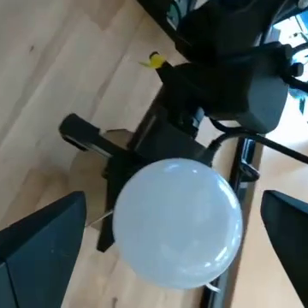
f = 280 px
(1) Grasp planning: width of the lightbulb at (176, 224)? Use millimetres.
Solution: 65 millimetres.
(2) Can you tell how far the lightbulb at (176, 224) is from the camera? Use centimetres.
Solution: 13.3 centimetres.
